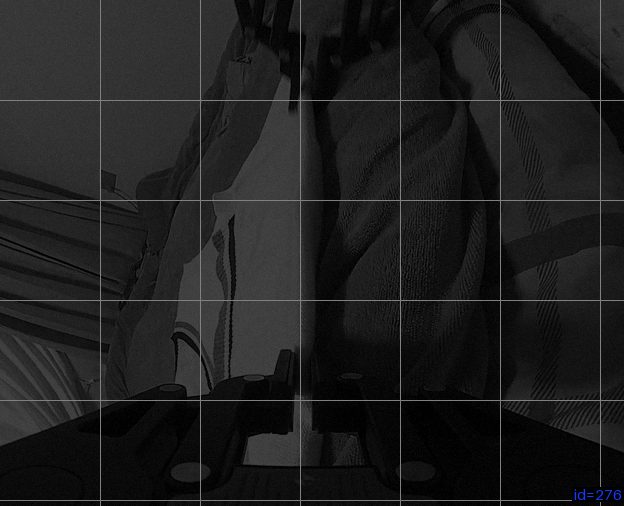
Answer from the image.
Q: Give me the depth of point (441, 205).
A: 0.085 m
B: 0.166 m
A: B: 0.166 m
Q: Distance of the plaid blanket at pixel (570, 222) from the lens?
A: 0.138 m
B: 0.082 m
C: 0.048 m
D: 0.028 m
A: A: 0.138 m
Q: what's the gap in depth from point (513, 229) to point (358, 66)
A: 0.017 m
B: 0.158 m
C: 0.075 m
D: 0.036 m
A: C: 0.075 m
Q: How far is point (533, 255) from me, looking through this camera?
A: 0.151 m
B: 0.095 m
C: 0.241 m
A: A: 0.151 m
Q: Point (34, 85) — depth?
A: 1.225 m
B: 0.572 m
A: A: 1.225 m
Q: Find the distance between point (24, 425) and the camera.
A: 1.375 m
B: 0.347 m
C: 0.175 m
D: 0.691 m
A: A: 1.375 m
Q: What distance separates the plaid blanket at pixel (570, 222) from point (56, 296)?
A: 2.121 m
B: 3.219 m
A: A: 2.121 m
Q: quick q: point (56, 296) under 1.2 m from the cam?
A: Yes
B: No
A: B: No
